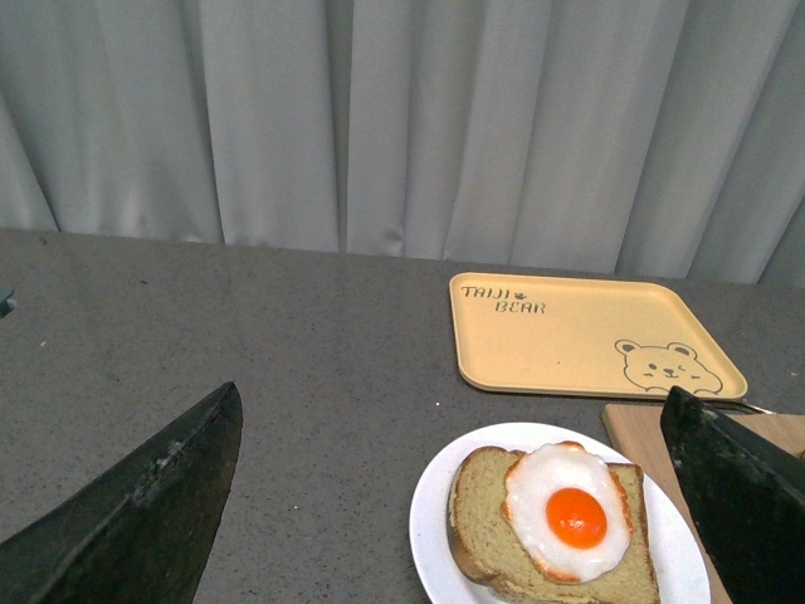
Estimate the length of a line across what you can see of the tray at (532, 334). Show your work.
Physical size ~ 31.3 cm
Edge pixels: (454, 330), (717, 344)
Size in pixels = sqrt((717 - 454)**2 + (344 - 330)**2) = 263 px
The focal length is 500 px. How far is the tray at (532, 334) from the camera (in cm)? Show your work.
Depth = focal length * physical size / size in pixels = 500 * 31.3 / 263 = 59.5 cm
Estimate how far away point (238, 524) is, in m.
0.373
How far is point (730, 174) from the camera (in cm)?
68.1
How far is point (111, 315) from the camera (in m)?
0.590
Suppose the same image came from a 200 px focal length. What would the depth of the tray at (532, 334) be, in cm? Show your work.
Depth = focal length * physical size / size in pixels = 200 * 31.3 / 263 = 23.8 cm
